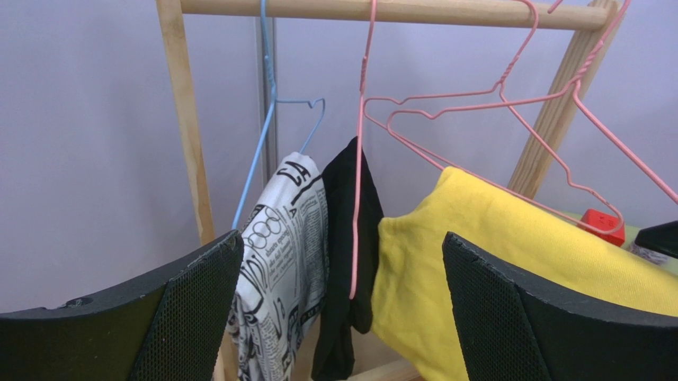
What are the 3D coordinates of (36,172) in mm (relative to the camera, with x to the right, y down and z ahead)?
(-255, -18, 283)

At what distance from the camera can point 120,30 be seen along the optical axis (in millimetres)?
338

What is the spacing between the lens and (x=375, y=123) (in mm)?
715

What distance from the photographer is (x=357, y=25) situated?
624 mm

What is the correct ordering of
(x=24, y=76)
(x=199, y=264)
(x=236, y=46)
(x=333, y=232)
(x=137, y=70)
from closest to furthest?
1. (x=199, y=264)
2. (x=24, y=76)
3. (x=137, y=70)
4. (x=333, y=232)
5. (x=236, y=46)

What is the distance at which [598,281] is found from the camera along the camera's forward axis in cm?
27.9

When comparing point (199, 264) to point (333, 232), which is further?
point (333, 232)

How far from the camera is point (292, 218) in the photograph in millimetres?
402

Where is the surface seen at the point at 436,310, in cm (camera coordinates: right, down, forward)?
(9.9, 12.5, 36.7)

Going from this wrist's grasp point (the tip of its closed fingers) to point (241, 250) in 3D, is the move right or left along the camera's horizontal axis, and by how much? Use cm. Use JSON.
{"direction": "left", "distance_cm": 4.2}

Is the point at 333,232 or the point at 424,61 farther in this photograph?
the point at 424,61

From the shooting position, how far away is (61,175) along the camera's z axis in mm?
305

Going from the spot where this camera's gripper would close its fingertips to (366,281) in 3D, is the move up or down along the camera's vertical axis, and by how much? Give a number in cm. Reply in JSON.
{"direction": "down", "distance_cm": 7.9}

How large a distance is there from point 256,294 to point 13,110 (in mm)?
240

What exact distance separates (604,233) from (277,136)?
2.156ft

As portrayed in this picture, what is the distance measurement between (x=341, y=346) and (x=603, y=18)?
0.526m

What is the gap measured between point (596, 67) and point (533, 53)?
0.482ft

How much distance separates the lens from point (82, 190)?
32.9 centimetres

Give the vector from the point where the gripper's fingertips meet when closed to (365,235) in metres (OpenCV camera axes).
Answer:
(0.027, 0.031, 0.264)

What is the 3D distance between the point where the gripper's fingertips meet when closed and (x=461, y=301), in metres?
0.054

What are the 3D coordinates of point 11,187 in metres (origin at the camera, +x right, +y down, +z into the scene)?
(-0.259, -0.005, 0.265)

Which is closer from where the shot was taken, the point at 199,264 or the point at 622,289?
the point at 199,264

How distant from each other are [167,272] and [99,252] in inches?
13.52

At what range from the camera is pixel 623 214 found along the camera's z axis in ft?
2.337

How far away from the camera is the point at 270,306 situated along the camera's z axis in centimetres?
35.0

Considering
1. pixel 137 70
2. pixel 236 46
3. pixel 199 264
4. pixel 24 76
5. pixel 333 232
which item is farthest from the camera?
pixel 236 46

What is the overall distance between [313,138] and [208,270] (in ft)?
2.194
